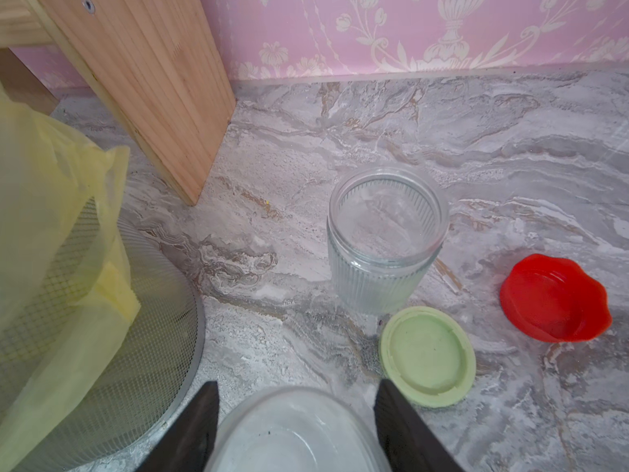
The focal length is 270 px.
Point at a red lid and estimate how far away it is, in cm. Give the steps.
Pixel: (553, 300)
Edge pixels: (528, 335), (583, 271)
Size in pixels = sqrt((583 - 528)**2 + (335 - 271)**2) = 84 px
True size ~ 7.4 cm
Depth = focal length * true size / size in pixels = 270 * 7.4 / 84 = 23.8 cm
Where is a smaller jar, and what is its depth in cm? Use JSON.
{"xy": [387, 220], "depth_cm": 18.6}
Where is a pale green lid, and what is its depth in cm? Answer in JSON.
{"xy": [428, 356], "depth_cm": 25.1}
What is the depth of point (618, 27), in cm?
37.2
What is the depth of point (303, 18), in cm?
42.1
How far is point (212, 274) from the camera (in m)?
0.33
